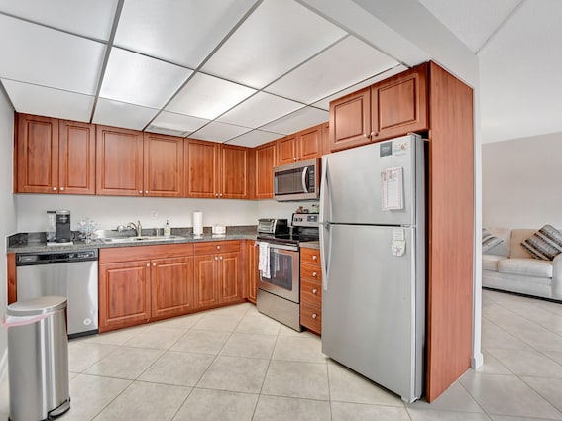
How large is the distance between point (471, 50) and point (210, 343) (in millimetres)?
3355

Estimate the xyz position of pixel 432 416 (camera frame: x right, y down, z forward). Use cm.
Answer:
(93, 127, 178)

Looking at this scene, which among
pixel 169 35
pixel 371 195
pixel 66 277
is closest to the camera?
pixel 169 35

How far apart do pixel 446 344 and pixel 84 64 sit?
322 centimetres

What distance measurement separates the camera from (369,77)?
217 centimetres

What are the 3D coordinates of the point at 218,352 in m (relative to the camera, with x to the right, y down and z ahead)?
(-0.57, 1.28, 2.58)

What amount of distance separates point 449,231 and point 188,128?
2.98 m

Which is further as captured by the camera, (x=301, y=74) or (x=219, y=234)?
(x=219, y=234)

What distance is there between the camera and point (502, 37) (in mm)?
2055

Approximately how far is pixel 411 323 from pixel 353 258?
1.89 feet

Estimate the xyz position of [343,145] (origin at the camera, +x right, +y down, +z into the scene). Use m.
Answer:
(0.53, -0.56, 2.46)

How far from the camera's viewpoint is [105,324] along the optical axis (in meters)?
2.94

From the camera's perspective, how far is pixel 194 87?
2.39 m

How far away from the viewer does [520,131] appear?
4.58 meters

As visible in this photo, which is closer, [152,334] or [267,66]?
[267,66]

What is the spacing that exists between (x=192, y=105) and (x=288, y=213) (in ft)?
6.70

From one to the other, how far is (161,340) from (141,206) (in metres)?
1.79

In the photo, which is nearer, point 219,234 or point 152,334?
point 152,334

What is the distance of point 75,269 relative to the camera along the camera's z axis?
9.07ft

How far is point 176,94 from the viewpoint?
2522mm

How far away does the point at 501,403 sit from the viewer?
6.23 feet

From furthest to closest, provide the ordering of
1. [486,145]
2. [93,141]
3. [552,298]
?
[486,145], [552,298], [93,141]

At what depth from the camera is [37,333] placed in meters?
1.73
